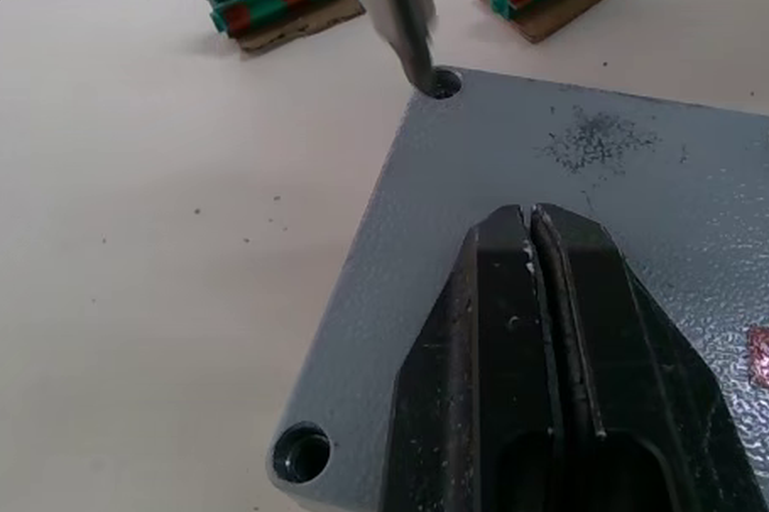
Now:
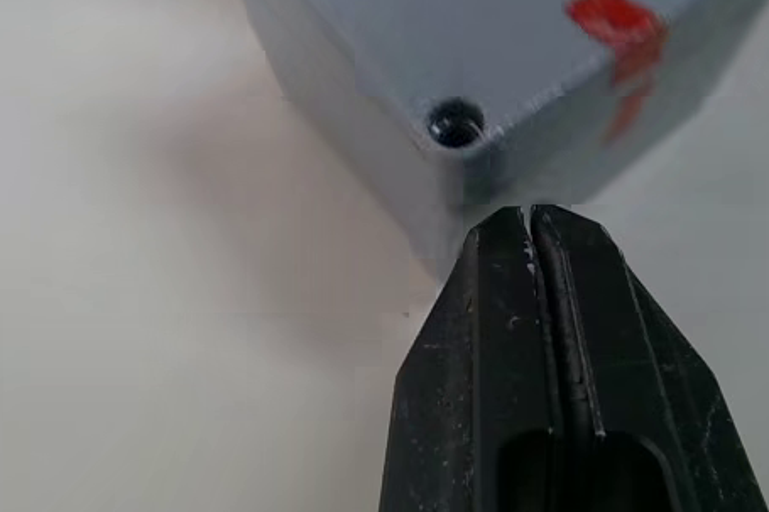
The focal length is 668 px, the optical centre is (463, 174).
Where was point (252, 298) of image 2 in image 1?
out of view
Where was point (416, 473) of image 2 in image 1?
on the gripper
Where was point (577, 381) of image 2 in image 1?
on the gripper
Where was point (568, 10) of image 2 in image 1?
hidden
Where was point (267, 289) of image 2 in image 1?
out of view
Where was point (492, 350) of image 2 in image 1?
on the gripper
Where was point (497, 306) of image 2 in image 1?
on the gripper
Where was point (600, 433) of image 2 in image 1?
on the gripper
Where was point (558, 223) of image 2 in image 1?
on the gripper
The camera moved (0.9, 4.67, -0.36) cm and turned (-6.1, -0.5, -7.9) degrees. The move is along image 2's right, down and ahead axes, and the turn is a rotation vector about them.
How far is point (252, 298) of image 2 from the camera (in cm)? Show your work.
In image 1: out of view, so can't triangulate
Estimated depth ≈ 13.4 cm
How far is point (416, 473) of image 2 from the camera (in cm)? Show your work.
In image 1: it moves with the camera, so can't triangulate
Estimated depth ≈ 5.6 cm
